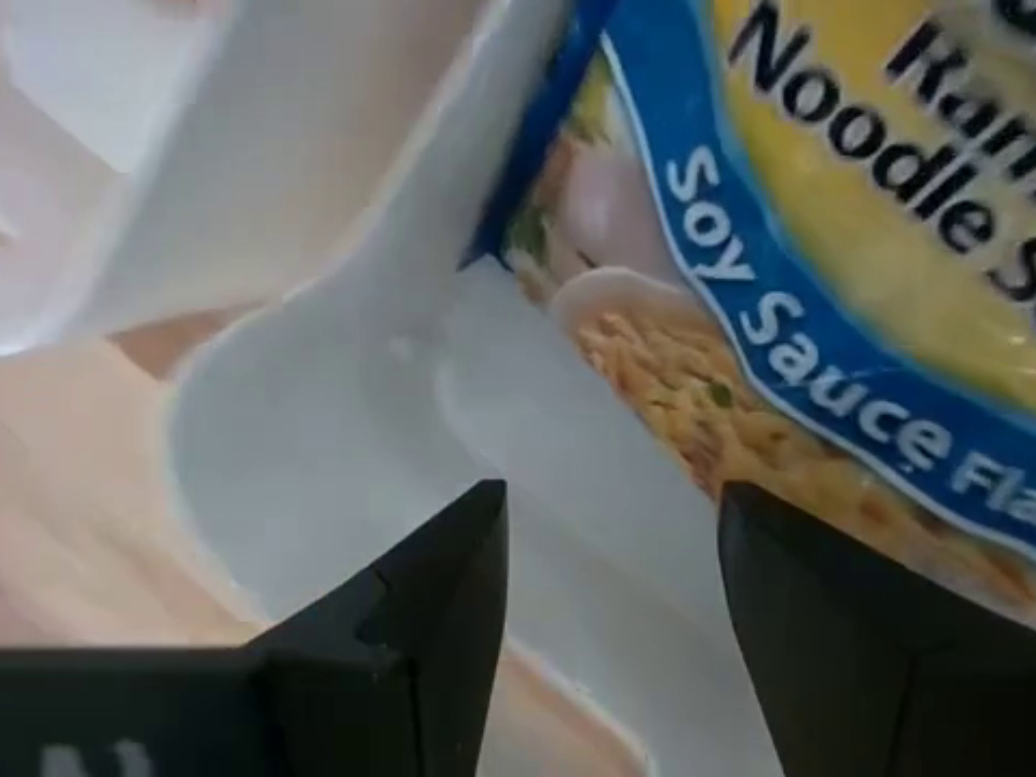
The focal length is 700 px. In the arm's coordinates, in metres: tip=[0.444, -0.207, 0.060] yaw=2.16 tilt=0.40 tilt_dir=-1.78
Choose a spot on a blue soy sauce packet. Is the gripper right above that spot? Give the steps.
Blue soy sauce packet: at (888, 281)
Going straight down, the gripper lands at: (664, 453)
Error right in the image ≈ 0.036 m
Error up in the image ≈ 0.034 m
Image right, in the arm's axes = (cos(yaw), sin(yaw)) = (cos(2.16), sin(2.16)) = (-0.556, 0.831)
Image up, in the arm's axes = (-sin(yaw), cos(yaw)) = (-0.831, -0.556)
Move = error right × image right + error up × image up = 0.036 × (-0.556, 0.831) + 0.034 × (-0.831, -0.556) = (-0.048, 0.011) m
Goal = tip + move = (0.444, -0.207) + (-0.048, 0.011) = (0.396, -0.196) m
Distance to move = √((-0.048)² + 0.011²) = 0.049 m
Lined up (within 0.02 m)? 0.049 ≥ 0.02, so no
